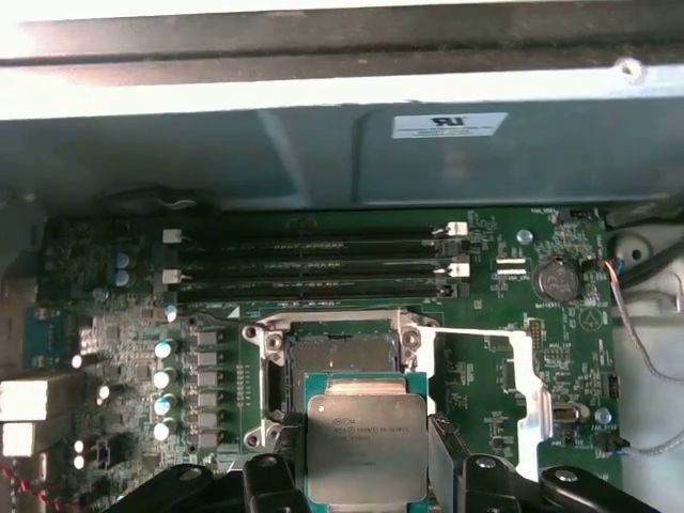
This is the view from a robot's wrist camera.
How far away does the cpu at pixel <363, 426> sit from the point where this was shot?
[a] 26 cm [b] 14 cm [c] 46 cm
b
How much distance separates the camera from the surface at <350, 340>?
[a] 35 cm [b] 22 cm [c] 55 cm
b
Are the camera and the surface at <267, 279> separated by more than 37 cm?
[a] Yes [b] No
b
distance camera the surface at <52, 461>
[a] 6 cm [b] 11 cm [c] 21 cm
c
Which one's nearer, the surface at <249, 407> or the surface at <419, 71>?
[a] the surface at <419, 71> [b] the surface at <249, 407>
a
does the surface at <618, 468> sit further than 10 cm away from the lens
[a] Yes [b] No
a
